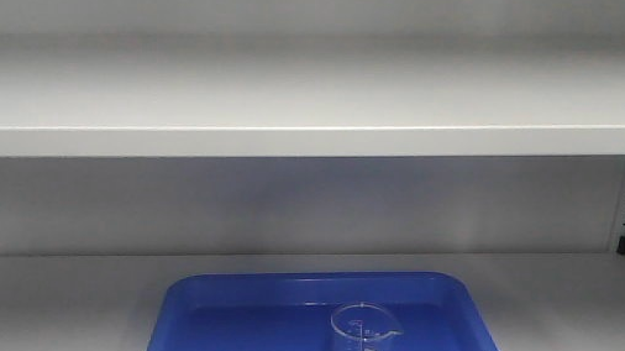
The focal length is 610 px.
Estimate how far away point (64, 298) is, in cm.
71.7
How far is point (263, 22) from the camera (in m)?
0.698
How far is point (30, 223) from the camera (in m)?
0.796
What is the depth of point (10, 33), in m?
0.693
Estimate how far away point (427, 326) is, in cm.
66.0
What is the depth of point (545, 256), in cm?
82.0
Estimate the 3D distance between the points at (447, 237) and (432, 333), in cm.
19.9
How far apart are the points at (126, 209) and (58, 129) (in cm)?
42.2
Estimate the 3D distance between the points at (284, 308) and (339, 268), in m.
0.117
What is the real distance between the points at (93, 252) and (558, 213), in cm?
62.3
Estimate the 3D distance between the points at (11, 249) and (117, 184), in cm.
17.9
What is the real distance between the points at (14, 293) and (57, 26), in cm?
31.5
